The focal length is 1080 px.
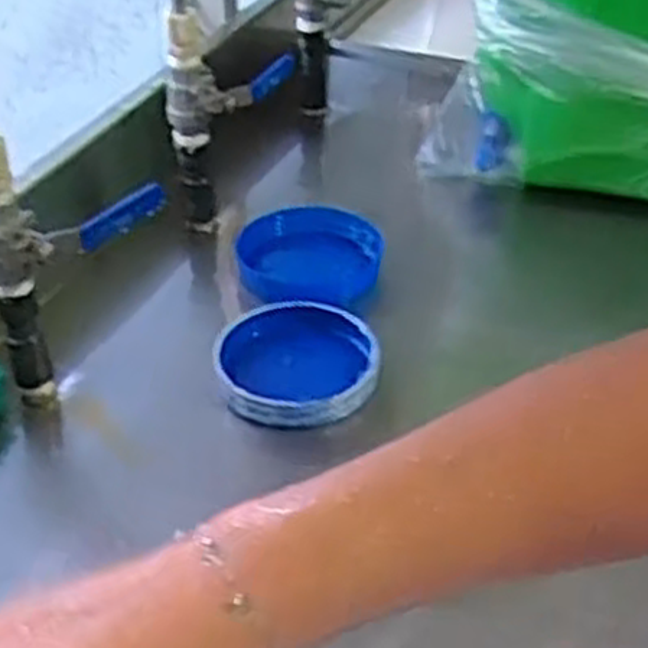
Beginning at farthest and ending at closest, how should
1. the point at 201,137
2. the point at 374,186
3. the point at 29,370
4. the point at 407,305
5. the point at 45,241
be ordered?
1. the point at 374,186
2. the point at 407,305
3. the point at 201,137
4. the point at 29,370
5. the point at 45,241

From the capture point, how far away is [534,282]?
39.36 inches

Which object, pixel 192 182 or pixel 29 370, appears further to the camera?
pixel 192 182

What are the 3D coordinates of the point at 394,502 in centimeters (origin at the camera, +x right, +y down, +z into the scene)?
(2.2, 5.5, 33.7)

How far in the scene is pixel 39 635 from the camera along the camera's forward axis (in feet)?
1.04

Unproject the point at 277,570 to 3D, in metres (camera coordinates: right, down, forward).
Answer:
(-0.013, 0.072, 0.318)

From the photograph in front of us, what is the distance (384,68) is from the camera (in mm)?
1302

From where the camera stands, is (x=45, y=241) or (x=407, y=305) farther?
(x=407, y=305)

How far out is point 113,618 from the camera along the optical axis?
315mm

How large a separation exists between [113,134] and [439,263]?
0.33 meters

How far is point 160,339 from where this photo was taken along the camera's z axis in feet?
3.40

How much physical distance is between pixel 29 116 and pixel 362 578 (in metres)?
0.76

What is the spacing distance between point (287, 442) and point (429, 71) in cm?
66.0

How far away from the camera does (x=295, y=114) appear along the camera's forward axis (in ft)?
3.79

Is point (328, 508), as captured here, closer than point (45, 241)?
Yes

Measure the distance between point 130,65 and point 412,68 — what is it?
14.35 inches

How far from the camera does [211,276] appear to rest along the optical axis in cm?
101.7

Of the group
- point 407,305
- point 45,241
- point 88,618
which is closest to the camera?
point 88,618

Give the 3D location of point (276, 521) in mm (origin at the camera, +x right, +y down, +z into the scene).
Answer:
(-14, 60, 330)

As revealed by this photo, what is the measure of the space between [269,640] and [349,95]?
1.08 metres

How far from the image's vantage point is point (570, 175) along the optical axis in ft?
3.28

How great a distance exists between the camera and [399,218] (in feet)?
3.64

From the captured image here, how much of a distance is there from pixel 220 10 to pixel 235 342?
53.2 centimetres
